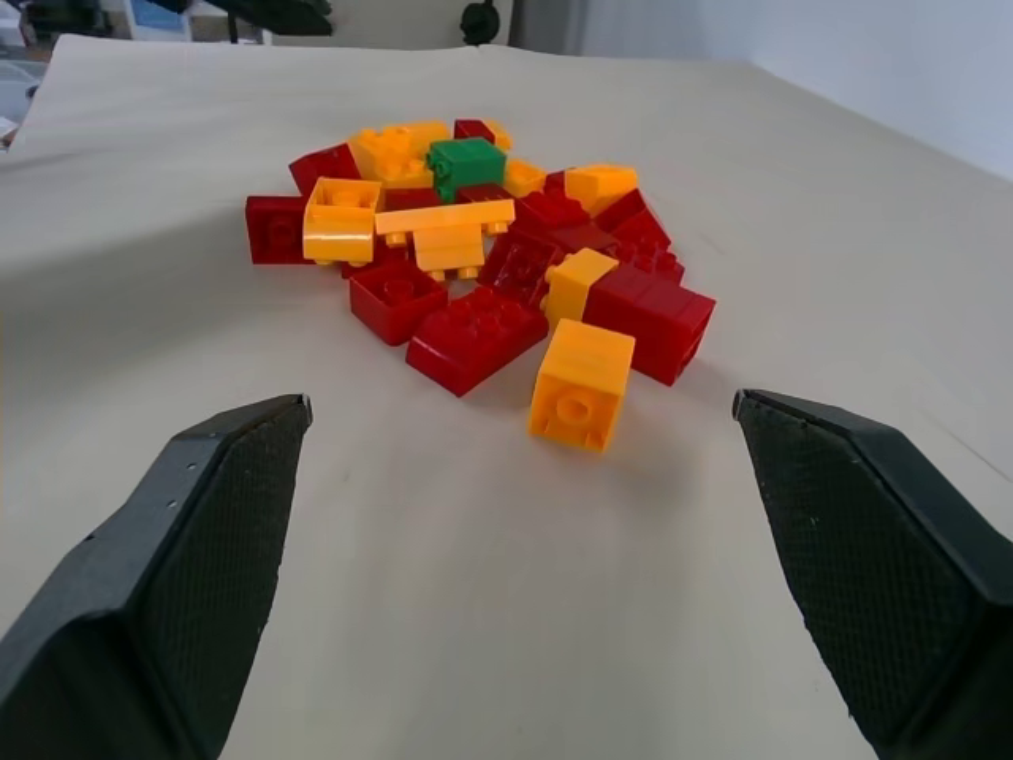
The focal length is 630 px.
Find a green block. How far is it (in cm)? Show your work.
Position in the image: (469, 162)
Edges: (434, 175), (503, 152)
Apparent span = sqrt((503 - 434)^2 + (175 - 152)^2) = 73 px
Physical span: about 4.2 cm
Distance from the camera = focal length * physical span / apparent span = 630 * 4.2 / 73 = 36.2 cm
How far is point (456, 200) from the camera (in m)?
0.34
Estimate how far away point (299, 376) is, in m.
0.24
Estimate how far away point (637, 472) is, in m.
0.22
